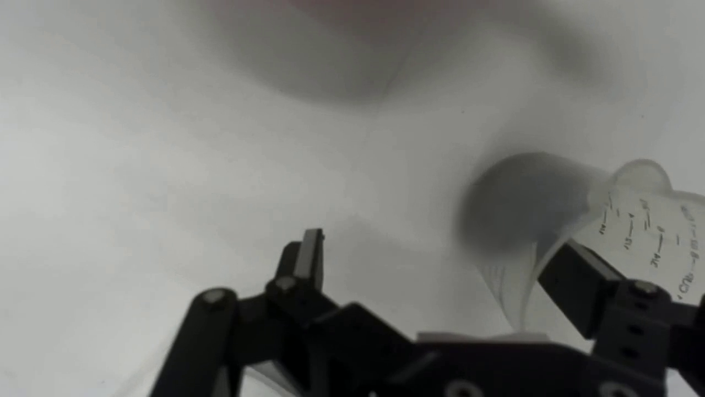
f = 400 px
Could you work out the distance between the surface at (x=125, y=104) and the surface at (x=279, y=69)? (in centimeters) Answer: 7.3 centimeters.
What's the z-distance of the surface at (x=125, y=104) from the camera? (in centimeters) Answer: 18.8 centimeters.
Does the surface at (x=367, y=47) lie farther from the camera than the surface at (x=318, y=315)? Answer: Yes.
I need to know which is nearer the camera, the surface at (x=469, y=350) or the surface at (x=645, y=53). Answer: The surface at (x=469, y=350).
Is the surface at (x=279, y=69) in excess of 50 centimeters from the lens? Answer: No.
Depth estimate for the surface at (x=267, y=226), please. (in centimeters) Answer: 21.5 centimeters.
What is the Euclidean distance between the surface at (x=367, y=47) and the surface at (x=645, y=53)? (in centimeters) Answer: 13.8 centimeters.
